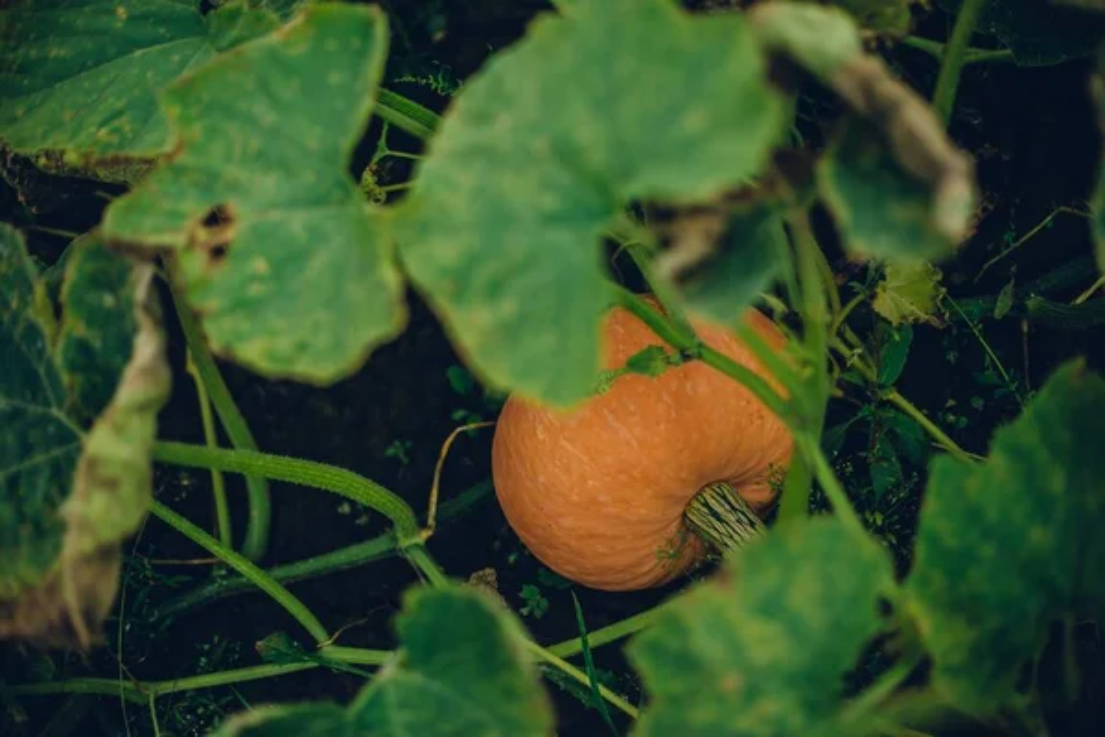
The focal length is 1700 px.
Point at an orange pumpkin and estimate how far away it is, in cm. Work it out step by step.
Location: (636, 459)
Edge pixels: (518, 533), (783, 341)
Span in the image = √((783 - 518)² + (533 - 341)²) = 327 px
Physical span ≈ 21.3 cm
Depth = focal length · physical span / span in the image = 1700 · 21.3 / 327 = 110.7 cm
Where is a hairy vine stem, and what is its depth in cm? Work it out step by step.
Location: (321, 562)
Edge pixels: (155, 614), (490, 492)
Span in the image = √((490 - 155)² + (614 - 492)²) = 357 px
Physical span ≈ 25.6 cm
Depth = focal length · physical span / span in the image = 1700 · 25.6 / 357 = 121.9 cm
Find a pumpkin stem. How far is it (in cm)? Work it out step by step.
Location: (722, 518)
Edge pixels: (691, 500), (757, 537)
Span in the image = √((757 - 691)² + (537 - 500)²) = 76 px
Physical span ≈ 5.0 cm
Depth = focal length · physical span / span in the image = 1700 · 5.0 / 76 = 111.8 cm
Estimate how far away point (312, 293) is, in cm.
87.0
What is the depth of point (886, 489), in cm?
115.1
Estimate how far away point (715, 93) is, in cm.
81.7
